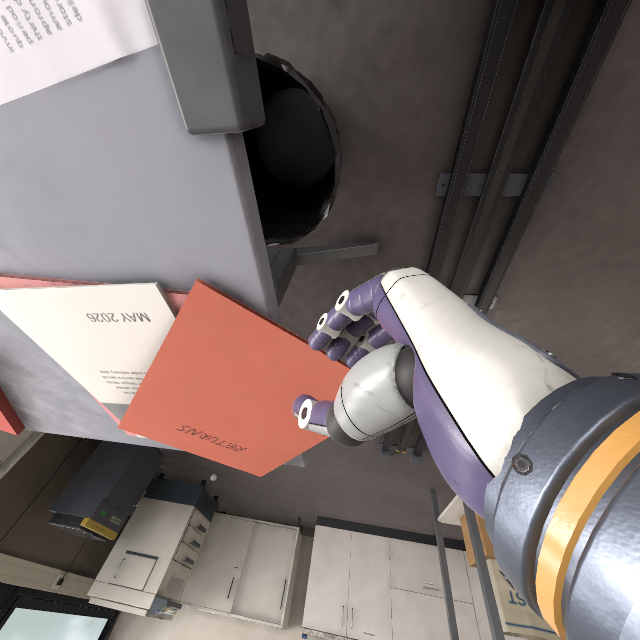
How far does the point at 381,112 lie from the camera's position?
2.407ft

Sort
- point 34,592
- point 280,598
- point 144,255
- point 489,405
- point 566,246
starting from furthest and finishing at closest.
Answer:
point 280,598
point 34,592
point 566,246
point 144,255
point 489,405

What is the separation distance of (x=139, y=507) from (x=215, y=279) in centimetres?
359.1

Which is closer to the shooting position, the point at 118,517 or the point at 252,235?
the point at 252,235

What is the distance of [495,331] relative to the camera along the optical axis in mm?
84

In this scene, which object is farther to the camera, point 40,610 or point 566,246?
point 40,610

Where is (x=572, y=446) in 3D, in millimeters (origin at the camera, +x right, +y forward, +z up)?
(47, 50, -23)

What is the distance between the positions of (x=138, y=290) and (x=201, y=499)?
11.197ft

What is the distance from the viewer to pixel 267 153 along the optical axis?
833 mm

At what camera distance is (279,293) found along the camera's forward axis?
2.489ft

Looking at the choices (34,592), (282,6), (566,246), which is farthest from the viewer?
(34,592)

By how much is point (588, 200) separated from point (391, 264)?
0.58 m

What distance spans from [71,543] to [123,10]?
3.73m

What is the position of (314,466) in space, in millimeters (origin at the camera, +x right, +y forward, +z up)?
(-46, 2277, -1229)

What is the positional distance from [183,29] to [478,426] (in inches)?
8.19

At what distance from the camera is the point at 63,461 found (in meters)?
2.21

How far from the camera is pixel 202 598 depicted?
9.020ft

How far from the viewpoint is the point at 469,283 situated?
1.01 metres

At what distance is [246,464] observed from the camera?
1.474 ft

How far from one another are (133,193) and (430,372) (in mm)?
231

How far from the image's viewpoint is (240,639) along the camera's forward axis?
282.1cm

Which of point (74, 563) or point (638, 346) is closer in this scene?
point (638, 346)

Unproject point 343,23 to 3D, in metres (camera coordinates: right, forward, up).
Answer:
(0.055, 0.640, 0.699)
